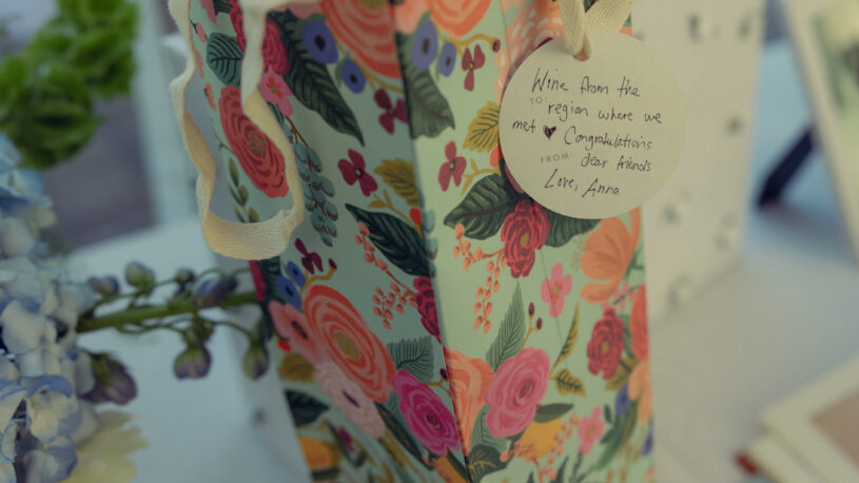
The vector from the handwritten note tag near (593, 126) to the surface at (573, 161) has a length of 13 mm.
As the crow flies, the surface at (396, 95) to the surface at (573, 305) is 119 mm.
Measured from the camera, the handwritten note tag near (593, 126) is 327 mm away.
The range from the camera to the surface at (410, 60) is 273 mm.
